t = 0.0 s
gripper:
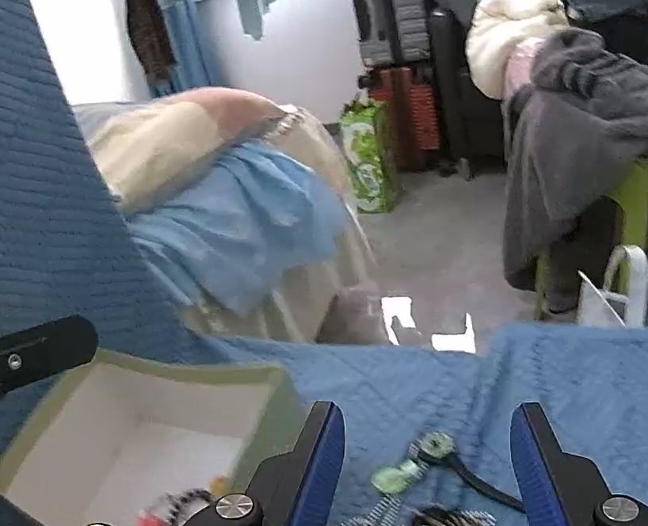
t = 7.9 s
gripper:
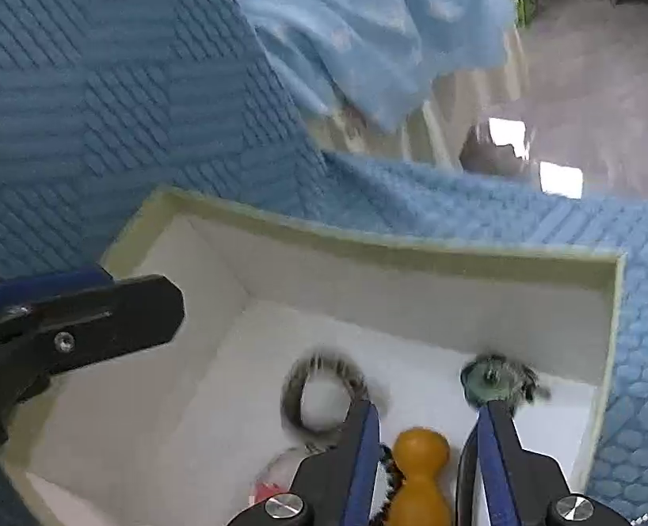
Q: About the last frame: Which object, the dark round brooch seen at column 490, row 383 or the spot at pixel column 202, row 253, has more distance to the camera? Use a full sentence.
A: Of the dark round brooch seen at column 490, row 383 and the spot at pixel column 202, row 253, the one sitting further away is the spot at pixel column 202, row 253.
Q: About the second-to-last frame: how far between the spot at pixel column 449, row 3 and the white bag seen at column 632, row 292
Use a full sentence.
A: A straight line from the spot at pixel column 449, row 3 to the white bag seen at column 632, row 292 would be 1.269 meters long.
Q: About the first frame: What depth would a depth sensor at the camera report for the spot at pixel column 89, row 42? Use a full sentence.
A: The distance between the lens and the spot at pixel column 89, row 42 is 2.085 meters.
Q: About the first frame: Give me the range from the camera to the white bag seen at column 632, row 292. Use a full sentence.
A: The range from the camera to the white bag seen at column 632, row 292 is 0.494 meters.
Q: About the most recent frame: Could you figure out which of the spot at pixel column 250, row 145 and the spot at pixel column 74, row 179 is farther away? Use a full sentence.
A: Ranking the spot at pixel column 250, row 145 and the spot at pixel column 74, row 179 by depth, the farther comes out as the spot at pixel column 250, row 145.
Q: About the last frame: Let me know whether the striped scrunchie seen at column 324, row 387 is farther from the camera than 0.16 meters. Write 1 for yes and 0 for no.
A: 1
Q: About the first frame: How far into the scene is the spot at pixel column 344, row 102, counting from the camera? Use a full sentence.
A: From the lens, the spot at pixel column 344, row 102 is about 2.315 meters away.
